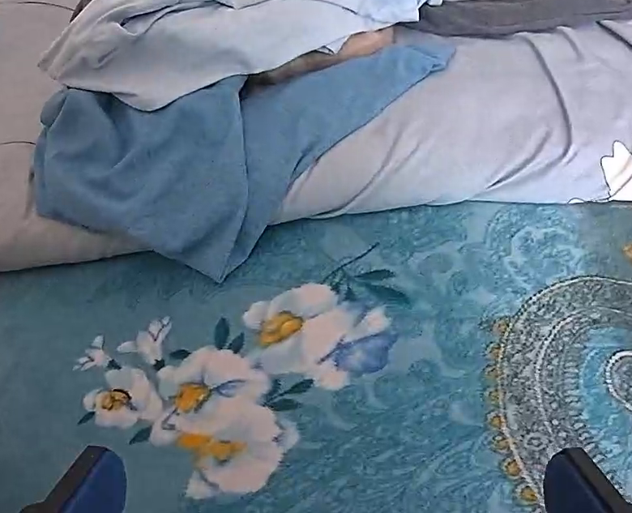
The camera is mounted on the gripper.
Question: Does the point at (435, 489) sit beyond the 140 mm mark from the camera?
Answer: yes

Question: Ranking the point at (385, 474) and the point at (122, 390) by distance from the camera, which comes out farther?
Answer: the point at (122, 390)

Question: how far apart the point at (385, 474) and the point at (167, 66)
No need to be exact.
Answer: 334 mm

